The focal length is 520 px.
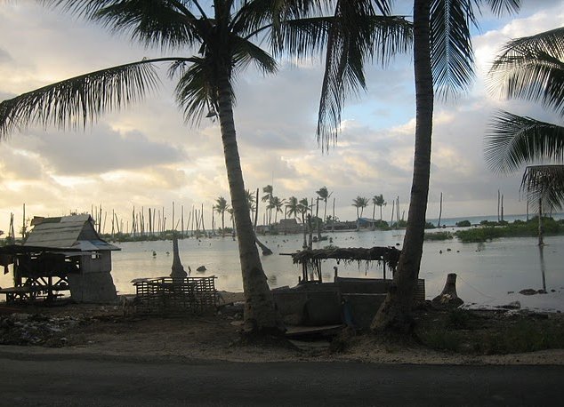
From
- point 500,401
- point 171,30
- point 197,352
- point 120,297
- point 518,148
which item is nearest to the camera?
point 500,401

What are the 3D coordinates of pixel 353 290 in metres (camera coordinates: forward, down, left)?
(16.02, 2.65, -2.19)

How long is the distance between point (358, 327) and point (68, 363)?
7.36 m

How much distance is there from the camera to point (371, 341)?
29.3ft

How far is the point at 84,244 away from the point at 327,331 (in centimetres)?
1242

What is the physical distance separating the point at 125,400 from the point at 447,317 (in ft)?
36.5

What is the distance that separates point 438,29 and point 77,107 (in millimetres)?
7232

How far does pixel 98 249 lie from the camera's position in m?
20.9

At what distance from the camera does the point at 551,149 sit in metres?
14.8

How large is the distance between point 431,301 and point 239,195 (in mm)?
12677

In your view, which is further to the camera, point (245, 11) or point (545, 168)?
point (545, 168)

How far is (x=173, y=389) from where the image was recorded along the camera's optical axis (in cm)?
638

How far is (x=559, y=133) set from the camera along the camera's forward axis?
47.5 ft

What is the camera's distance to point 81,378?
277 inches

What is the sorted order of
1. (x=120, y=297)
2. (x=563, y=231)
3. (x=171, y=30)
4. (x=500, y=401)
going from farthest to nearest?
(x=563, y=231) > (x=120, y=297) > (x=171, y=30) > (x=500, y=401)

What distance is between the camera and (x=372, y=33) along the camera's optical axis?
396 inches

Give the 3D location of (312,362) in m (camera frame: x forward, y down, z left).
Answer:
(7.86, 2.38, -0.46)

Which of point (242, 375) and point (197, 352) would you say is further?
point (197, 352)

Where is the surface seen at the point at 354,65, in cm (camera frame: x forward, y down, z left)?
(971, -256, -134)

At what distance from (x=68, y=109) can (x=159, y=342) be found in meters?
5.06

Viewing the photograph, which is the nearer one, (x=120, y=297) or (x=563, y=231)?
(x=120, y=297)

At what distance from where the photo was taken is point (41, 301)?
60.8 feet

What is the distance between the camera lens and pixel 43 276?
1902cm
